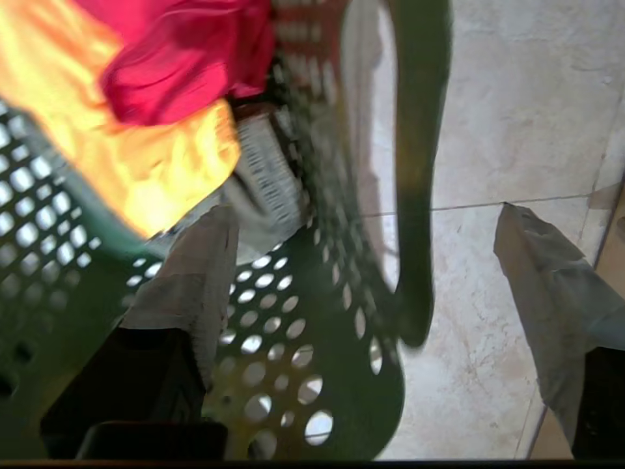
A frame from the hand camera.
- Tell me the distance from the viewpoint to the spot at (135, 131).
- From where the picture was taken, the spot at (135, 131) is about 13.1 inches away.
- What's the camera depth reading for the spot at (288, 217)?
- By my estimate, the spot at (288, 217) is 14.9 inches from the camera.
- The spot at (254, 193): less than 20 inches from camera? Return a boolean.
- true
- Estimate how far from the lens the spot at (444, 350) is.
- The distance from the camera to the spot at (444, 350) is 25.8 inches.
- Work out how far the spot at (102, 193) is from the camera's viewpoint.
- The distance between the camera and the spot at (102, 193) comes out to 14.1 inches.
